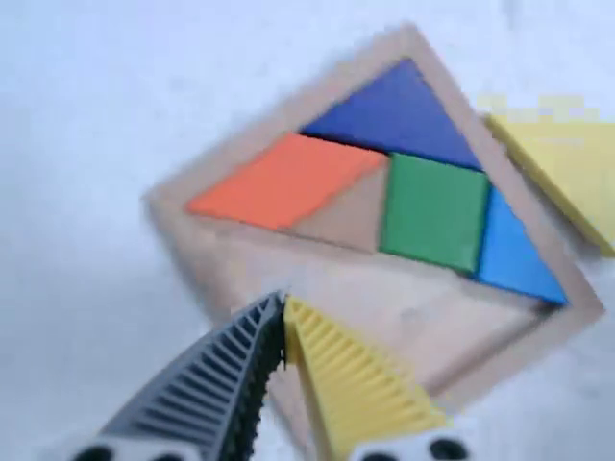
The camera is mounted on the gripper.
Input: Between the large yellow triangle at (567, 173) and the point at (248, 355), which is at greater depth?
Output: Looks like the large yellow triangle at (567, 173).
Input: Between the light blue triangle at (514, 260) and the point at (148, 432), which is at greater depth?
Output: Looks like the light blue triangle at (514, 260).
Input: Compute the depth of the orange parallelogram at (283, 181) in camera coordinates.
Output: About 15.5 centimeters from the camera.
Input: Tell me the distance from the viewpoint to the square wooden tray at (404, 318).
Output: The square wooden tray at (404, 318) sits about 16.1 centimeters away.
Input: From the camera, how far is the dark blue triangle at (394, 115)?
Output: Roughly 15.5 centimeters.
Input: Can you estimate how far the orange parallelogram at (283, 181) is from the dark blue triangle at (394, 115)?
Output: About 4.6 centimeters, straight-line.
